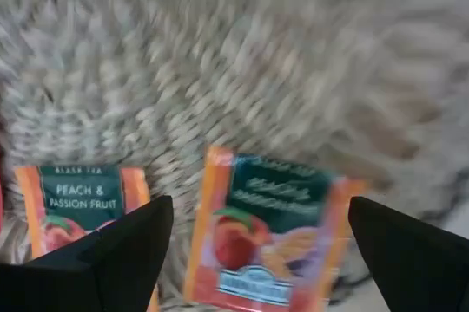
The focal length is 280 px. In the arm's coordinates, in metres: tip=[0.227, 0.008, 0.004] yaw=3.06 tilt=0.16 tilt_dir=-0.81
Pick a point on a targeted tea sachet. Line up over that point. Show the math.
Targeted tea sachet: pixel (265, 230)
Going straight down, the gripper lands at: (262, 197)
Offset right in the image ≈ 0.002 m
Offset up in the image ≈ -0.014 m
Image right, in the arm's axes = (cos(yaw), sin(yaw)) = (cos(3.06), sin(3.06)) = (-0.997, 0.082)
Image up, in the arm's axes = (-sin(yaw), cos(yaw)) = (-0.082, -0.997)
Move = offset right × image right + offset up × image up = 0.002 × (-0.997, 0.082) + (-0.014) × (-0.082, -0.997) = (-0.001, 0.014) m
Target = tip + move = (0.227, 0.008) + (-0.001, 0.014) = (0.226, 0.022) m
Length of the move = √((-0.001)² + 0.014²) = 0.014 m
Lined up to begin with (within 0.02 m)? 0.014 < 0.02, so yes
